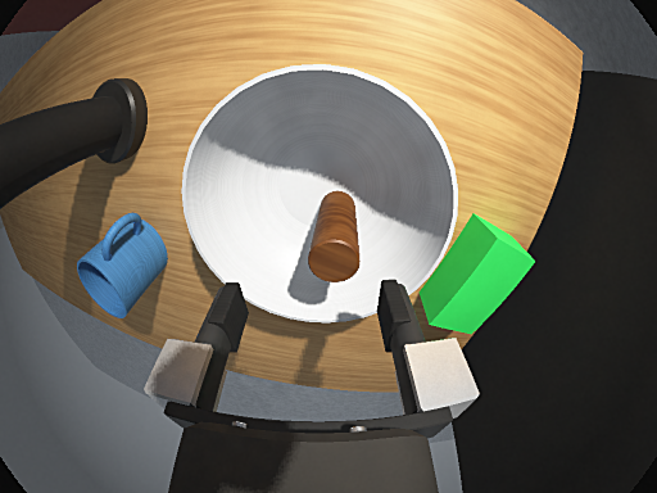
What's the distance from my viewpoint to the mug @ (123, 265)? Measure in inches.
7.0 inches.
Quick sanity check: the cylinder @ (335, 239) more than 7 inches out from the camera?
No.
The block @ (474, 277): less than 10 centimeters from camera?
No.
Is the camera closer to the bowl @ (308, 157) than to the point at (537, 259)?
Yes.
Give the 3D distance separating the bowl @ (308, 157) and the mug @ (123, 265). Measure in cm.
20.6 centimeters.
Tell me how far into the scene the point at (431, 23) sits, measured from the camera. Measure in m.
0.117 meters.
